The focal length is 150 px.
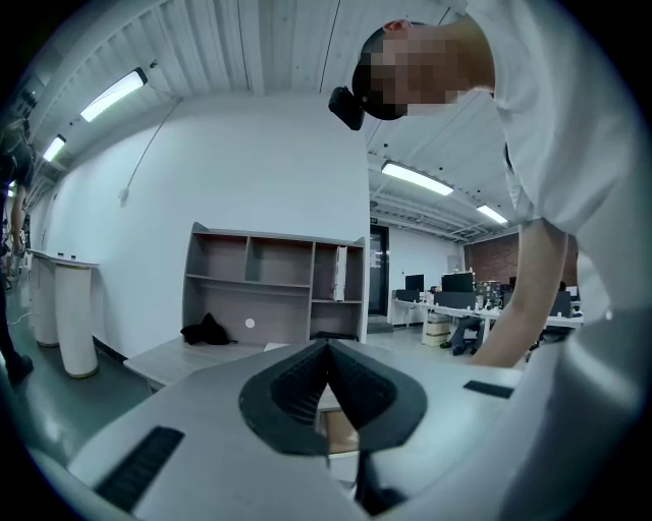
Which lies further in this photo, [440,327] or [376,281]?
[376,281]

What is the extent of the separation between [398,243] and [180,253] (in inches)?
168.18

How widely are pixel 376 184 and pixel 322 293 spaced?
8.375ft

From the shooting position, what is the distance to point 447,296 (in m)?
2.08

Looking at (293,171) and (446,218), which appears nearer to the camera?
(293,171)

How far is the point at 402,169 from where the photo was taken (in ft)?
5.18

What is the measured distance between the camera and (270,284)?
684 millimetres

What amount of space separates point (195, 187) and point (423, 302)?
3.59m

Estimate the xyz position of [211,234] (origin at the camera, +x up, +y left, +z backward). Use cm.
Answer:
(13.7, 56.4, -66.3)

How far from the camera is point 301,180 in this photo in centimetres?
89.8

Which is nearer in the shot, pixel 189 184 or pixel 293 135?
pixel 189 184

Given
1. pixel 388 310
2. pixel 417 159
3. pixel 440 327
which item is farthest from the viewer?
pixel 388 310

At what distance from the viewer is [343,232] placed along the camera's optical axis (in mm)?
901

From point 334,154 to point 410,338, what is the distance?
3651 millimetres

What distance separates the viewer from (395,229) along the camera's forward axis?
3.91 meters

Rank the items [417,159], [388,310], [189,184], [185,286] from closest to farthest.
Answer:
[185,286] < [189,184] < [417,159] < [388,310]

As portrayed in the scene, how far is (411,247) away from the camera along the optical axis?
3901mm

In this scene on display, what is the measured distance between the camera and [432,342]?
233.6 cm

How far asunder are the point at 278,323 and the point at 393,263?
11.982 feet

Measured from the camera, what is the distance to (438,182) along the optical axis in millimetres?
1651

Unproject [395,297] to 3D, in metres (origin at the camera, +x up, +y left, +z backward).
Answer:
(-0.912, -1.808, -3.632)

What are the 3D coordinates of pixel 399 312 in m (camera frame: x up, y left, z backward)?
(-1.371, -2.016, -3.753)

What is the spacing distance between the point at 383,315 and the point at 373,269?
1255mm
